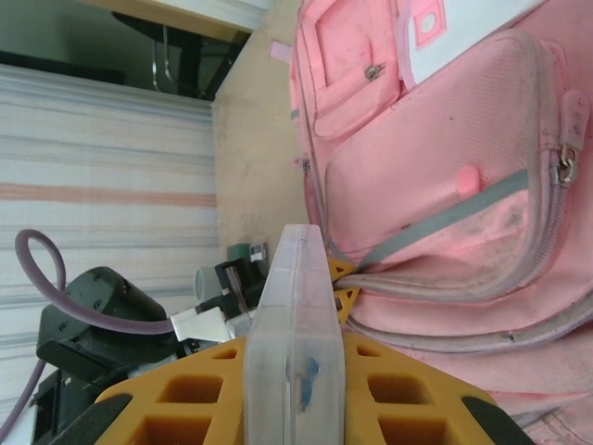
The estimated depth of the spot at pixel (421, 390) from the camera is 6.9 cm.
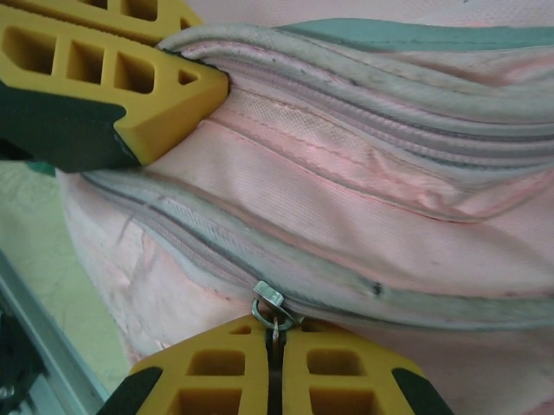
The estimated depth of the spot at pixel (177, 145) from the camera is 9.5 cm.
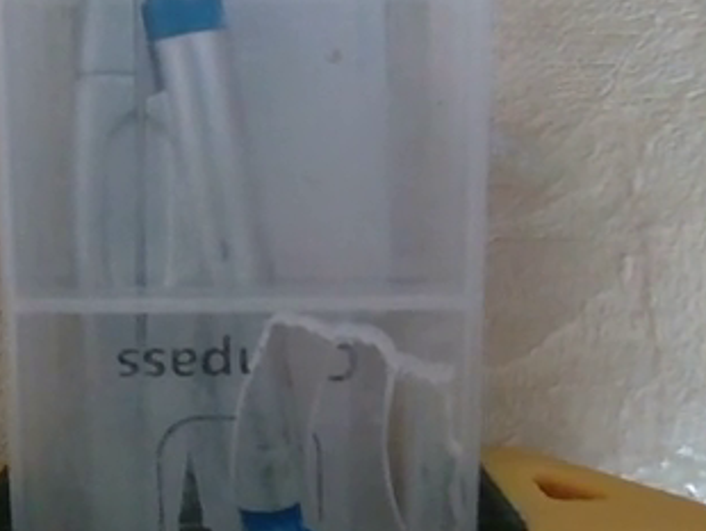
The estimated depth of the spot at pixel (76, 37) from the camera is 7.0 cm.
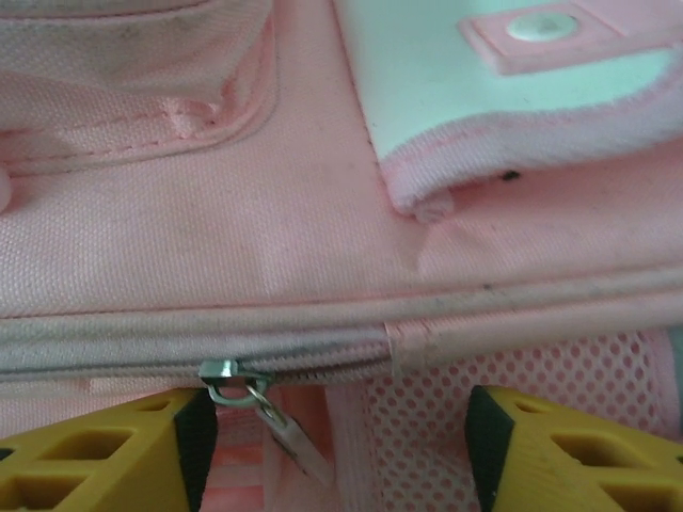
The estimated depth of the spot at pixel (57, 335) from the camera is 8.4 cm.
